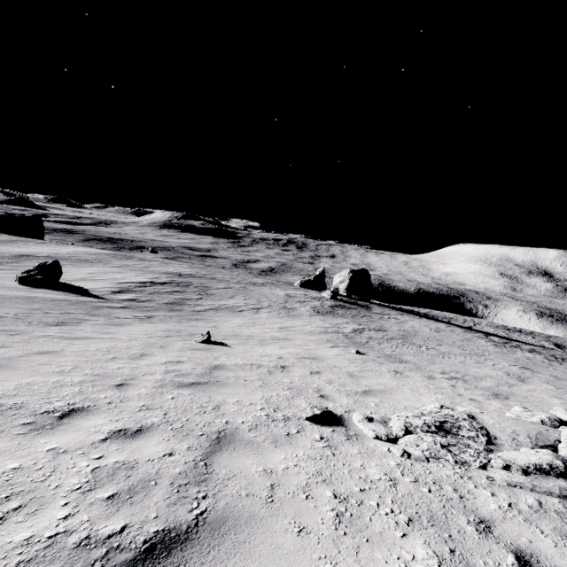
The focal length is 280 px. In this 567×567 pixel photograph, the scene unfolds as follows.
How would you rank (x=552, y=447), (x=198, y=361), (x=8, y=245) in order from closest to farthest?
(x=552, y=447)
(x=198, y=361)
(x=8, y=245)

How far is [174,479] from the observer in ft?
9.12

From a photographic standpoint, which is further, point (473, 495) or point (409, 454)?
point (409, 454)

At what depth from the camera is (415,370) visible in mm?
10555

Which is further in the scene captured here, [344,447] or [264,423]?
[264,423]

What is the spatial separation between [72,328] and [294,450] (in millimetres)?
11218

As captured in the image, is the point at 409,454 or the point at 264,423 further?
the point at 264,423

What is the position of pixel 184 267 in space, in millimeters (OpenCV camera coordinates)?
(-18097, -3003, 51938)

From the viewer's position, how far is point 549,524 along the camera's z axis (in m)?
2.71

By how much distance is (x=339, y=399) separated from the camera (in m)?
6.26

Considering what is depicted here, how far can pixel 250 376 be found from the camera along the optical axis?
293 inches

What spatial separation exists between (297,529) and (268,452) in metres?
1.27

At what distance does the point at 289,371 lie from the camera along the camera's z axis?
8.49 meters

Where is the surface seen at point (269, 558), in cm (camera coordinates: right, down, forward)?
(-10, 197, 203)

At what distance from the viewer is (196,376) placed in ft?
21.9

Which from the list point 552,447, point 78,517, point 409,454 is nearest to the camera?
point 78,517

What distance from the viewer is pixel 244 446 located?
3621 millimetres

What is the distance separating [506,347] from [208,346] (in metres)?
25.0

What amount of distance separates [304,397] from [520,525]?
3920 millimetres

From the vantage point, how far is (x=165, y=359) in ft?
26.0

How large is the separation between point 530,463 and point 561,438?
4.48ft

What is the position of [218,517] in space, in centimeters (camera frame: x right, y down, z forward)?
(-54, 195, 236)

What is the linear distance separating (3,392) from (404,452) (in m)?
5.98
